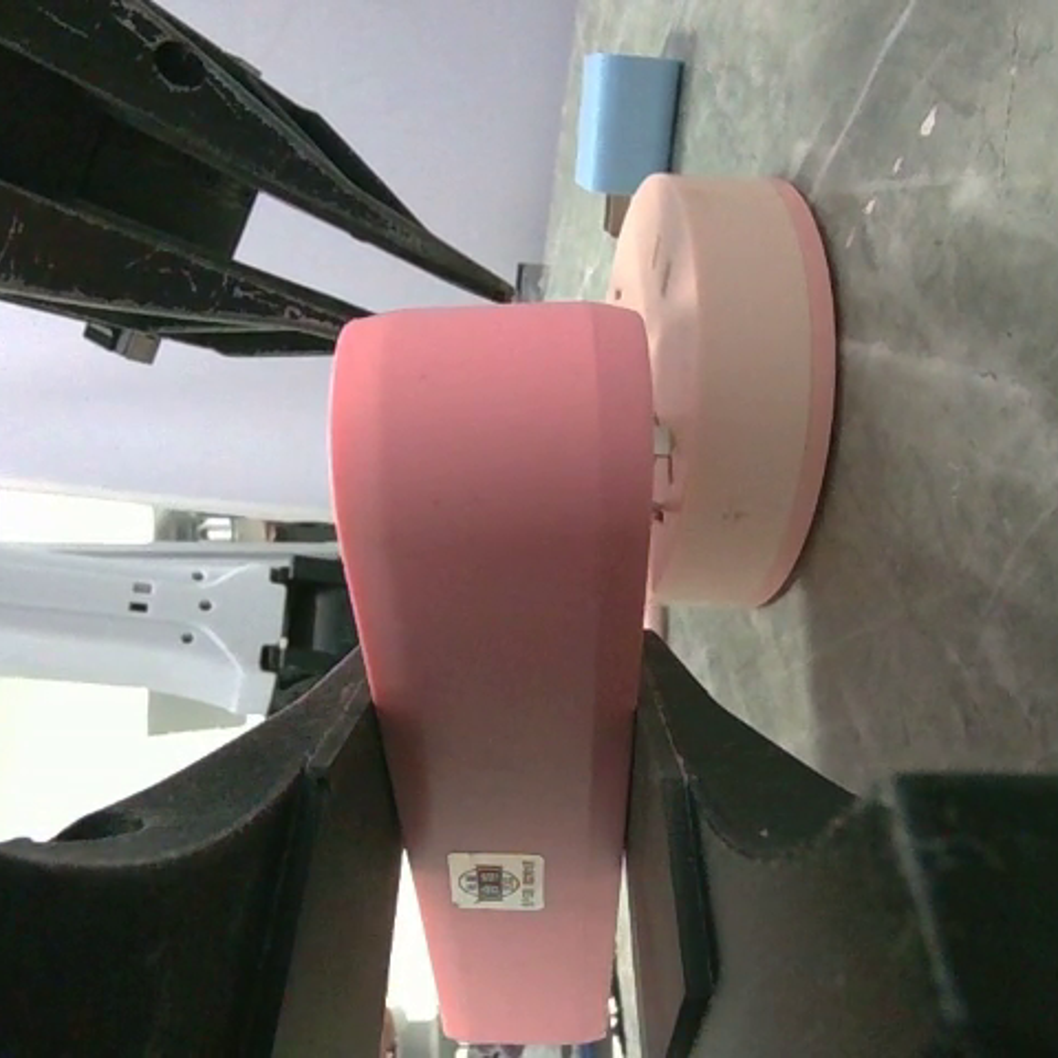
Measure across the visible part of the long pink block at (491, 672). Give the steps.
True size ≈ 3.0 cm
Edge pixels: (369, 672), (638, 672)
Size in pixels = 638 - 369 = 269 px
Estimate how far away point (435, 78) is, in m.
0.571
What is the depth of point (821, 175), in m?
0.197
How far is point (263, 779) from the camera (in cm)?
8.5
